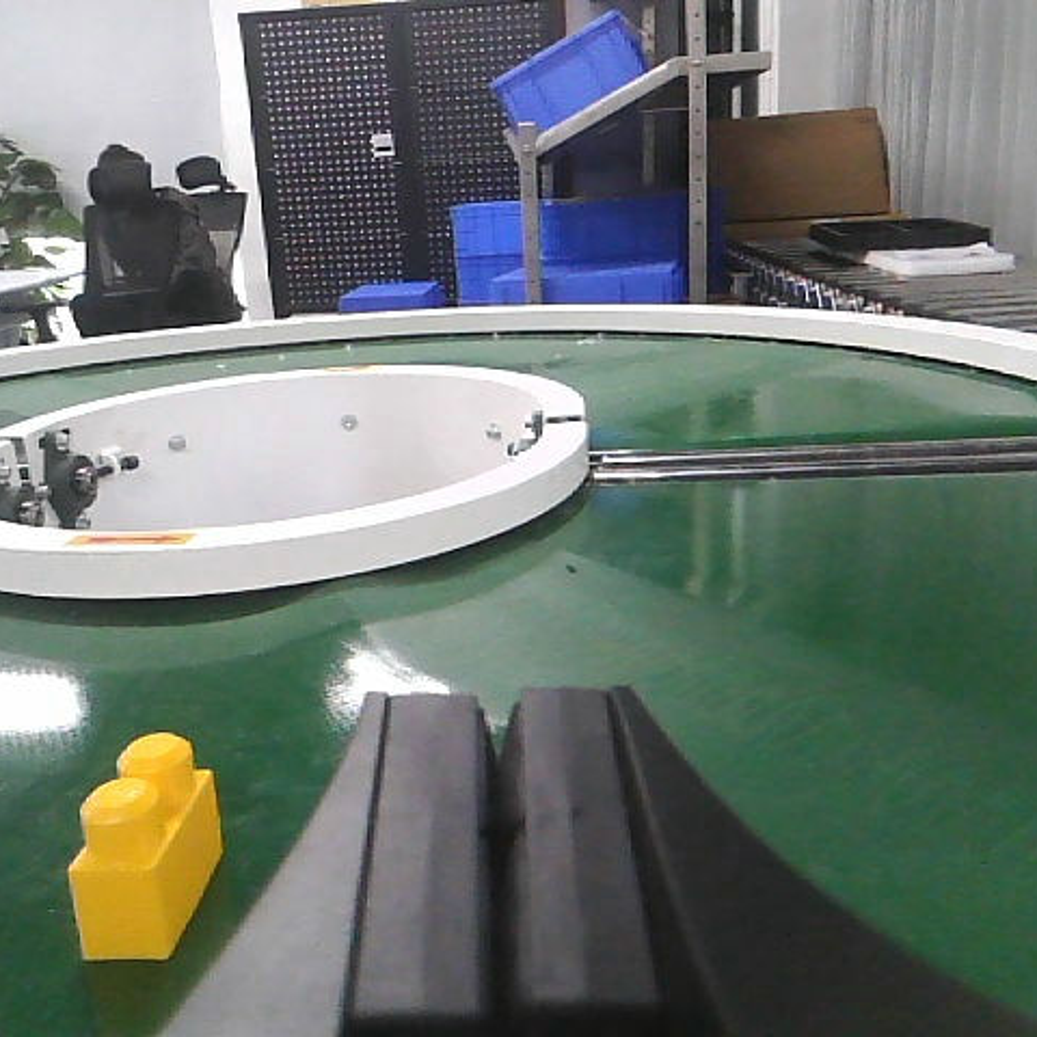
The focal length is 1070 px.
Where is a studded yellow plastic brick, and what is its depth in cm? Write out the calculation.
Location: (143, 865)
Edge pixels: (145, 737), (145, 958)
Size in the image = 958 - 737 = 221 px
Physical size ≈ 7.5 cm
Depth = focal length · physical size / size in the image = 1070 · 7.5 / 221 = 36.3 cm
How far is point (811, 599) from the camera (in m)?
0.63
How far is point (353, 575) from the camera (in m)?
0.71
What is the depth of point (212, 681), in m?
0.58
